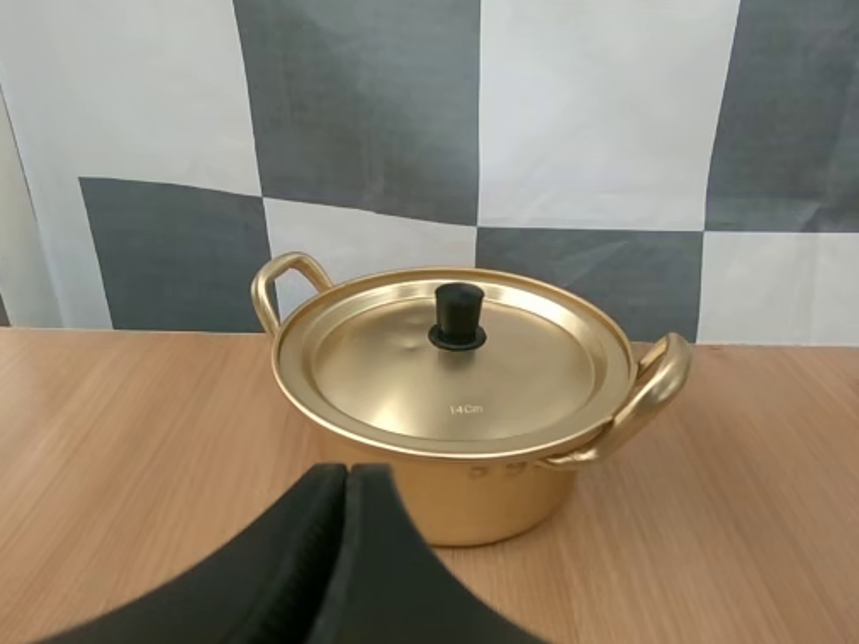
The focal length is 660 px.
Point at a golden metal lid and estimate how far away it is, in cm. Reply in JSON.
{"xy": [360, 366], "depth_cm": 31.2}
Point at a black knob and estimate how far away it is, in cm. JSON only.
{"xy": [457, 332], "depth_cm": 31.9}
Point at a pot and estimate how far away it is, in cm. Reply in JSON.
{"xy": [484, 383], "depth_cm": 29.6}
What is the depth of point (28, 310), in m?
0.55
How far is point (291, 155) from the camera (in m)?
0.46
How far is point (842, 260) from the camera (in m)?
0.46
